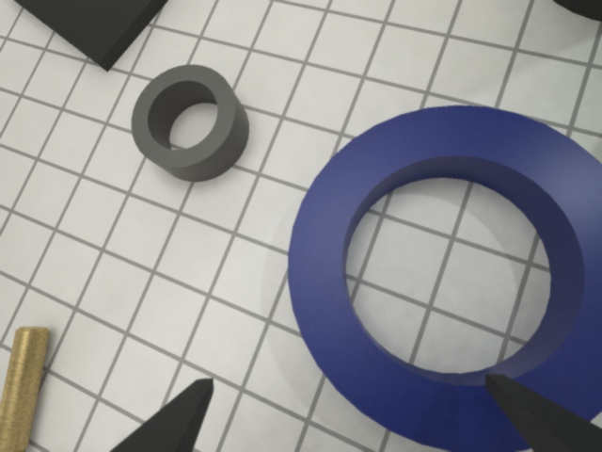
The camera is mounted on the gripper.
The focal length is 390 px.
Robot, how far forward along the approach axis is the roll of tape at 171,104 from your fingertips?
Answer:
8.4 centimeters.
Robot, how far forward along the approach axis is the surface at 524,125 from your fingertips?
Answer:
3.7 centimeters.
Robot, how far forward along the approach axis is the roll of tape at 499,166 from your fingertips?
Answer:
3.6 centimeters.
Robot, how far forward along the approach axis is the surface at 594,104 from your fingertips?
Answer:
6.0 centimeters.
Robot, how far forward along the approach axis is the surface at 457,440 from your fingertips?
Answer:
0.8 centimeters.
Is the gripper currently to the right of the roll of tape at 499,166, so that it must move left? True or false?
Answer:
False.
